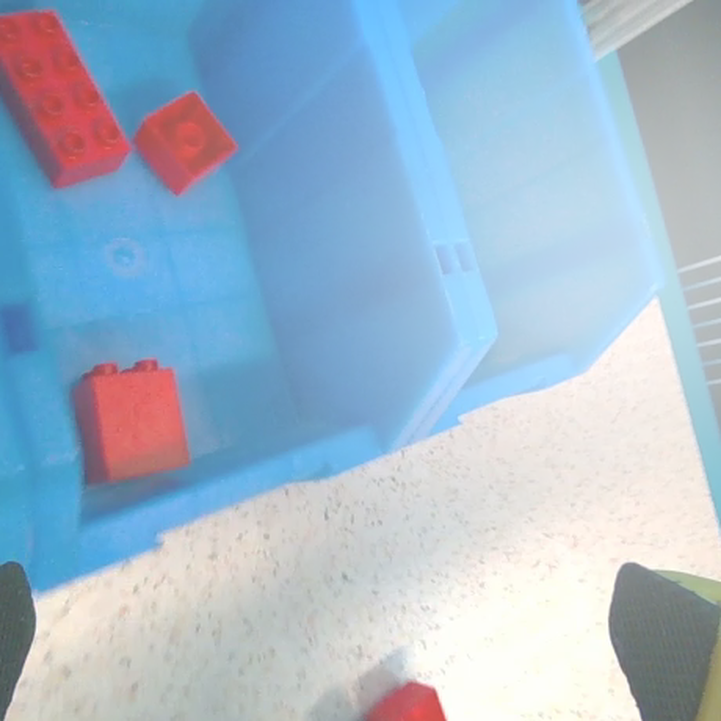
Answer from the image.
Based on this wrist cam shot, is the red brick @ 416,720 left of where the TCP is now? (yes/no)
no

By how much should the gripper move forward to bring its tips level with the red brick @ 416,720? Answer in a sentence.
The gripper's remaining advance to be level with the red brick @ 416,720 is 11.1cm.

